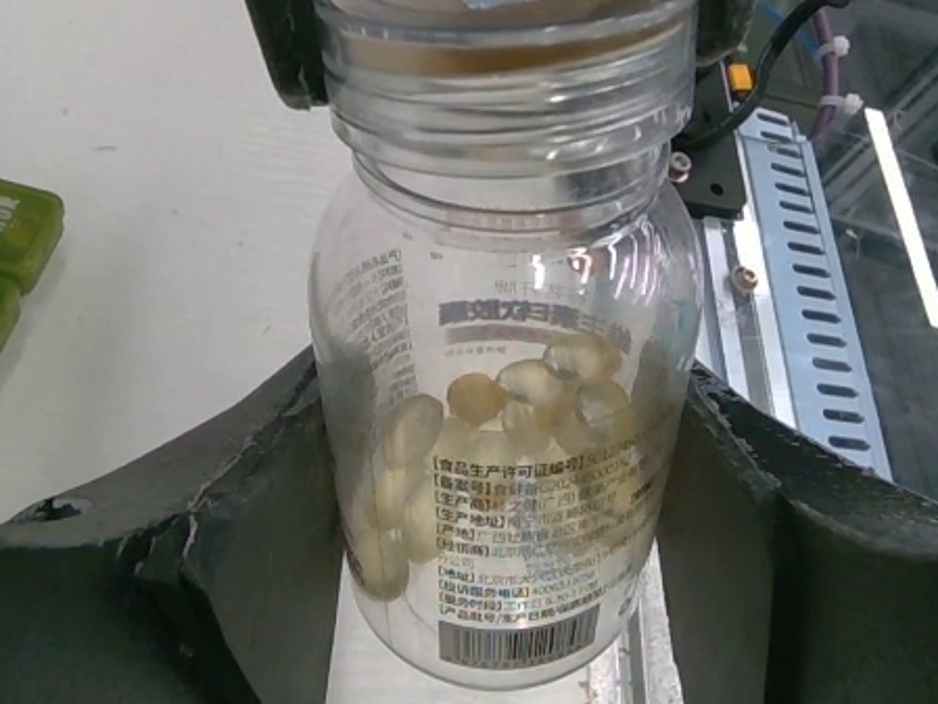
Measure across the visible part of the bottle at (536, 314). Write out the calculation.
Real size ≈ 4.8 cm
Edges: (312, 314), (698, 314)
Size in the image = 698 - 312 = 386 px
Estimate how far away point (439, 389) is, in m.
0.093
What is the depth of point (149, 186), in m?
0.275
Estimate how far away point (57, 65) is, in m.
0.288
